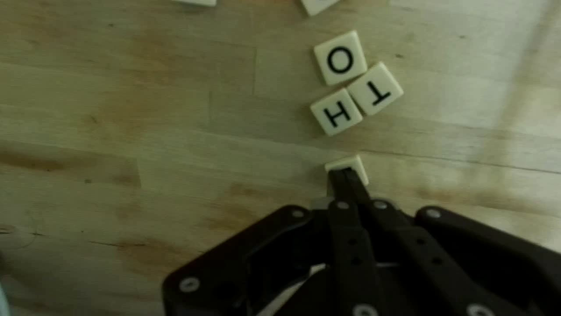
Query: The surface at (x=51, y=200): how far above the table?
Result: It's 0.0 inches up.
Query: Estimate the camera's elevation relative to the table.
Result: The camera is at 5.7 inches.
